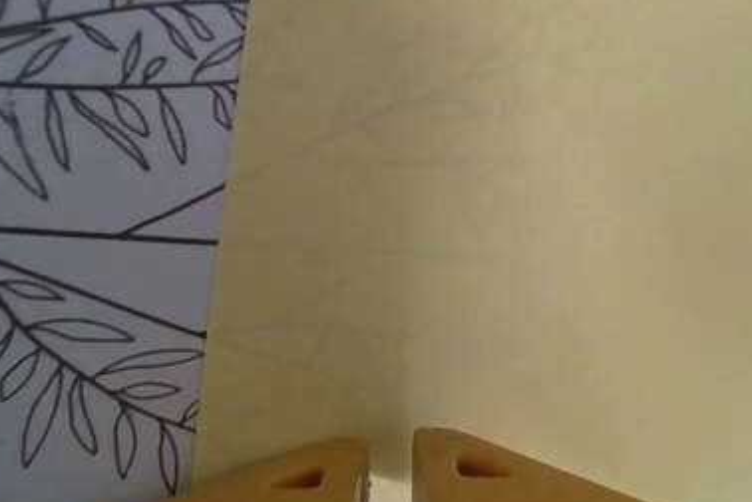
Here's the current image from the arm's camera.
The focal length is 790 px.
To bring the fingertips to the yellow paper sheet @ (623, 184), the gripper must move 0.028 m to the right, 0.030 m up and 0.017 m forward.
